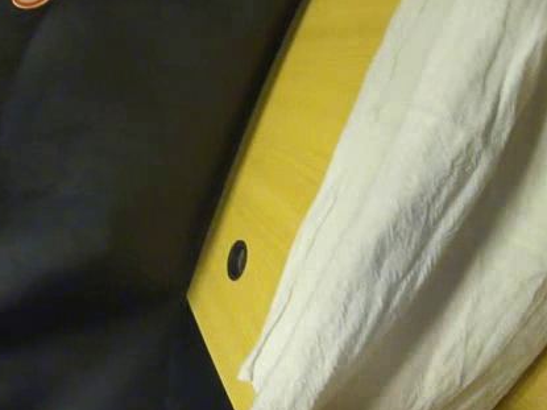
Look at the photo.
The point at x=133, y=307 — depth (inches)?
24.9
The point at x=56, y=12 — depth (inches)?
17.7
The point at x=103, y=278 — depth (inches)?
23.5
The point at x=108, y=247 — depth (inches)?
23.3
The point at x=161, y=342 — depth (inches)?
26.3
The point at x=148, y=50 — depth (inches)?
21.3
